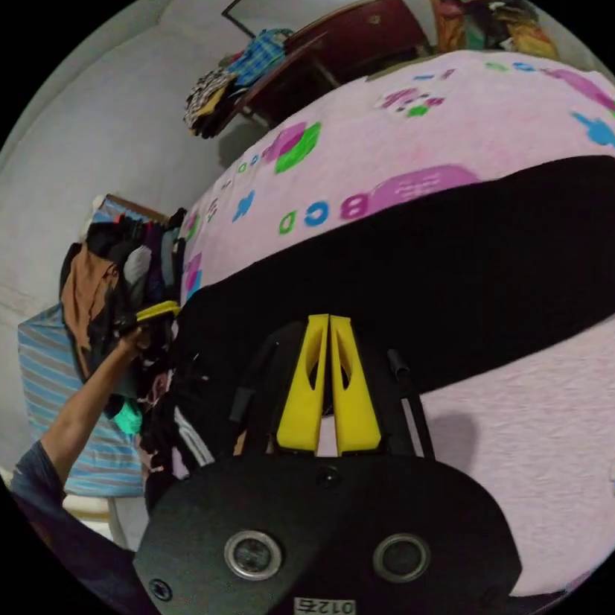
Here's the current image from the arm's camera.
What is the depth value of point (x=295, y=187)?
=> Point (x=295, y=187) has a depth from the camera of 0.309 m.
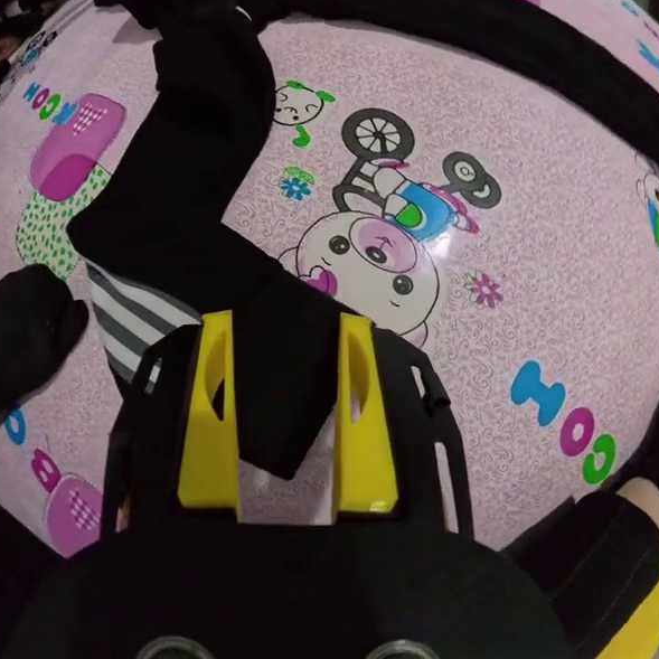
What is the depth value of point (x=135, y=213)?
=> Point (x=135, y=213) has a depth from the camera of 0.193 m.
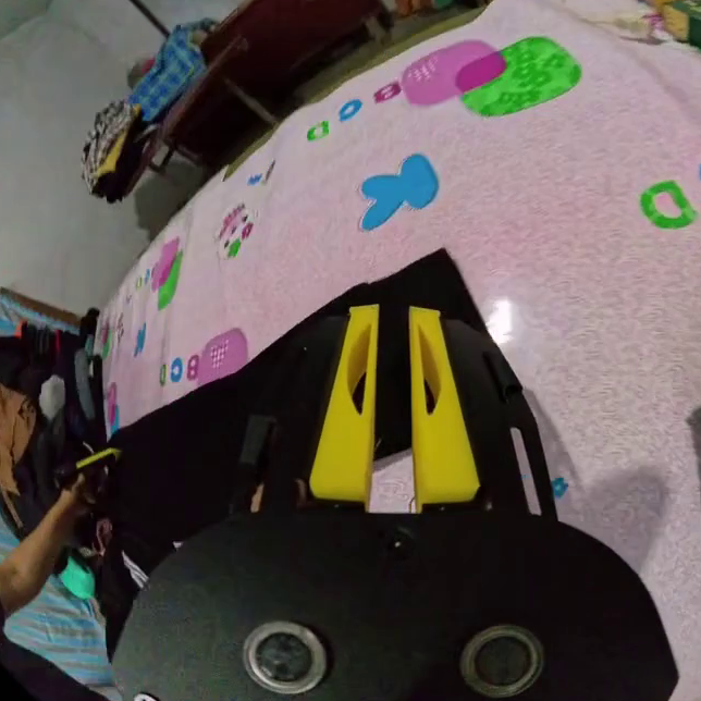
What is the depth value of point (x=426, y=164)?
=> Point (x=426, y=164) has a depth from the camera of 0.235 m.
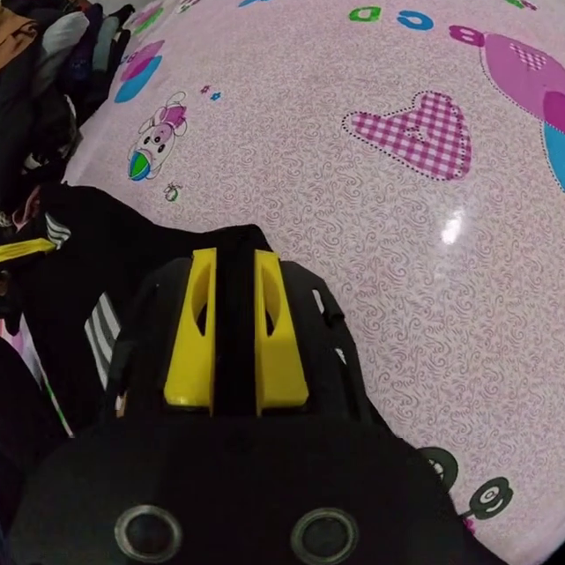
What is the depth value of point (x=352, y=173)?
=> Point (x=352, y=173) has a depth from the camera of 0.161 m.
